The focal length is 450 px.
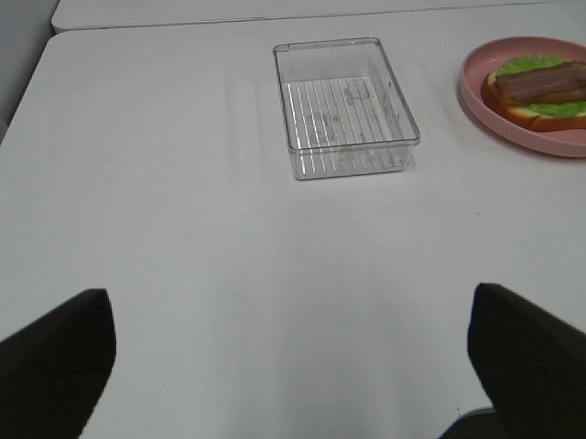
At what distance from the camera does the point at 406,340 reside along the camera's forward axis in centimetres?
36.3

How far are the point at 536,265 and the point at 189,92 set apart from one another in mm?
434

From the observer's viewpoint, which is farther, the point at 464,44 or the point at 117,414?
the point at 464,44

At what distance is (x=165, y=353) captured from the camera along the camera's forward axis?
0.359 meters

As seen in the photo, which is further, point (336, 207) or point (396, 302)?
point (336, 207)

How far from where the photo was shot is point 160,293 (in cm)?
39.5

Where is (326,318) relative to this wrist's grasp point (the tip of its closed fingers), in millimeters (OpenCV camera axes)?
(29, 68, 256)

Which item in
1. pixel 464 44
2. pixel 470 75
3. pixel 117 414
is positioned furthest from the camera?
pixel 464 44

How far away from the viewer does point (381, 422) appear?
32.5cm

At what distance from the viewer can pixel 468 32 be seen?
0.662 metres

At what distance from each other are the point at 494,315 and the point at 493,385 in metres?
0.017

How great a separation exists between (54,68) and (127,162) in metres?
0.227

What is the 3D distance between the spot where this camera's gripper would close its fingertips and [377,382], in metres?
0.254

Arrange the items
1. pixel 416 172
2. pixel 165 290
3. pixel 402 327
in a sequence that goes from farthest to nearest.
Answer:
pixel 416 172, pixel 165 290, pixel 402 327

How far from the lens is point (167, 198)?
1.523 ft

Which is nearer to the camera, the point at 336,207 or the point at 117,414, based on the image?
the point at 117,414

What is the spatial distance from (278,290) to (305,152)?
0.456 feet

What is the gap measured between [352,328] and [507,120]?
0.314m

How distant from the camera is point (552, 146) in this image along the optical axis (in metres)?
0.481

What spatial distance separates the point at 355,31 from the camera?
66.8cm

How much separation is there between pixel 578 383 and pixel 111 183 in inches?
18.40

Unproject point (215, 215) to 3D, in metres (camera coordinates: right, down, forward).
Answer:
(-0.075, 0.016, 0.450)

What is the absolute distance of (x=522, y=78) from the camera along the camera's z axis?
52.2 cm

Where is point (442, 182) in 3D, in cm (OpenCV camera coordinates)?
(15.9, -1.8, 47.6)

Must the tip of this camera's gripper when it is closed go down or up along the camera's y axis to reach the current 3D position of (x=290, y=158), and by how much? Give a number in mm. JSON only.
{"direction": "up", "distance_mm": 77}

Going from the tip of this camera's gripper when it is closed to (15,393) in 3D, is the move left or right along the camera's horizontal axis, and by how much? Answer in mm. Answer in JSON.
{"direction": "left", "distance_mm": 48}

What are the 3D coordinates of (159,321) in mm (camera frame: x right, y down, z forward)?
(-109, 102, 377)
